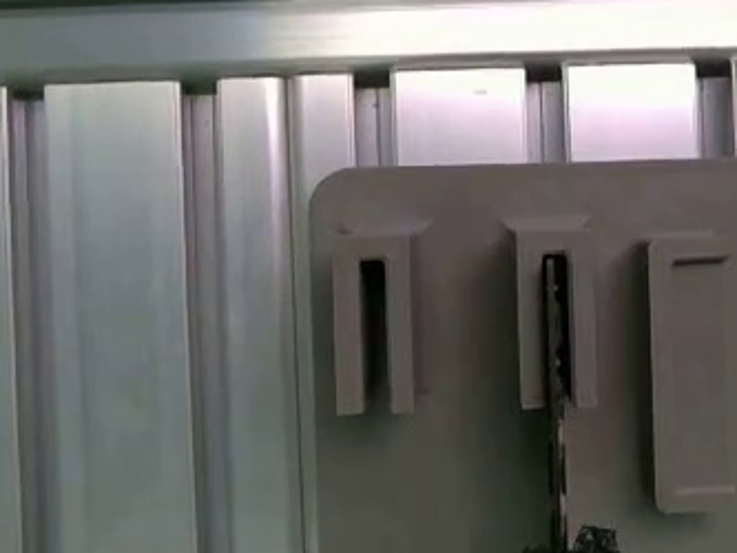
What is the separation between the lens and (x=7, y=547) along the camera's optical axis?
0.22m

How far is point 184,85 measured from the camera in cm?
20.7

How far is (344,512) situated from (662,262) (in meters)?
0.09

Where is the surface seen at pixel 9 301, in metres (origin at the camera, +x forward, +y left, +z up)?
(0.214, 0.080, -0.005)

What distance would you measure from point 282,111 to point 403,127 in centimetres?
2.8

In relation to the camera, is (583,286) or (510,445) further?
(510,445)

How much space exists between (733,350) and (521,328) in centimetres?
5.4

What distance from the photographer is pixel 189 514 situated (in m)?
0.21

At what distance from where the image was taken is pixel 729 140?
0.19m

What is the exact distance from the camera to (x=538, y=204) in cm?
19.3

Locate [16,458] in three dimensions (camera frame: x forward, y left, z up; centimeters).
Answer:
(21.6, 7.9, -4.1)

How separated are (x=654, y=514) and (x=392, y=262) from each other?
0.278 feet

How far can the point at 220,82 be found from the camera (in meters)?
0.21

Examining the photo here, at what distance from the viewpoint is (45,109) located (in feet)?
0.69

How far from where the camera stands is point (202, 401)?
0.690ft

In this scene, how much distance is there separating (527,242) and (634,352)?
0.133 feet

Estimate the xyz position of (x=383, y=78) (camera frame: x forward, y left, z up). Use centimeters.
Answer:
(20.3, -0.4, 4.6)

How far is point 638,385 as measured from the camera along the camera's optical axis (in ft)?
0.63

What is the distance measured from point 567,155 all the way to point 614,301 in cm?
3.5
